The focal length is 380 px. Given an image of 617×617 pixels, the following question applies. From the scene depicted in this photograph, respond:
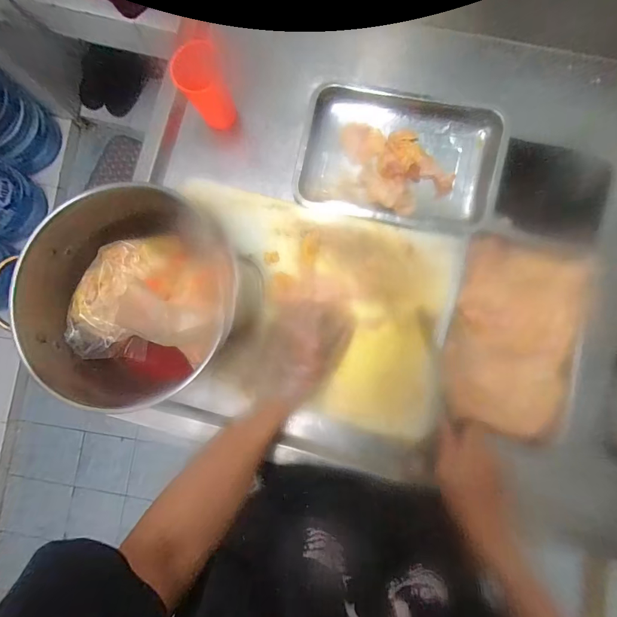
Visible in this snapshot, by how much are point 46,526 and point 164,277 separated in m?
1.378

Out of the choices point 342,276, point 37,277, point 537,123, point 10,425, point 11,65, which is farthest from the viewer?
point 10,425

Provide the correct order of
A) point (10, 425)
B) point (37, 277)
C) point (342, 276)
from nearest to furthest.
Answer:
1. point (37, 277)
2. point (342, 276)
3. point (10, 425)

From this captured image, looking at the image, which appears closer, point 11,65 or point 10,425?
point 11,65

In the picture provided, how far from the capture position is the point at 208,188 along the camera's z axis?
1.813 ft

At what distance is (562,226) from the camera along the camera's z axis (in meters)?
0.586

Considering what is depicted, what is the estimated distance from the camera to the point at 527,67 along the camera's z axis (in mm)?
587

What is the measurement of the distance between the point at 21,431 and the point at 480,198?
1642mm

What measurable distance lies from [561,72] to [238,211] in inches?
21.43

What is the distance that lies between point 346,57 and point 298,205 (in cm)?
25.7

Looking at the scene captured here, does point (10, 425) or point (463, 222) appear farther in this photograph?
point (10, 425)

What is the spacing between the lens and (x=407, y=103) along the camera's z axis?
1.988ft

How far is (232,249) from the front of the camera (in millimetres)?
576

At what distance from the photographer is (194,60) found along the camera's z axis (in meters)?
0.520

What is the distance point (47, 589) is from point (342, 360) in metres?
0.397

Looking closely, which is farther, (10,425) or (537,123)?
(10,425)

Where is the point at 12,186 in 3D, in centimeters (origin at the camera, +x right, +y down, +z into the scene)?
(-97.9, -40.2, 125.6)

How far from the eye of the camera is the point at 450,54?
584 mm

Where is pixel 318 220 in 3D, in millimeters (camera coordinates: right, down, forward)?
(16, -137, 592)

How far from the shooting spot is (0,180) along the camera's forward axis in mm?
1209

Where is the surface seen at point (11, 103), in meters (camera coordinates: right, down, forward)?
(-0.949, -0.657, 1.215)

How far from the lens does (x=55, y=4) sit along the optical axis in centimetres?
83.0

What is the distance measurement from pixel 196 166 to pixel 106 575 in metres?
0.550
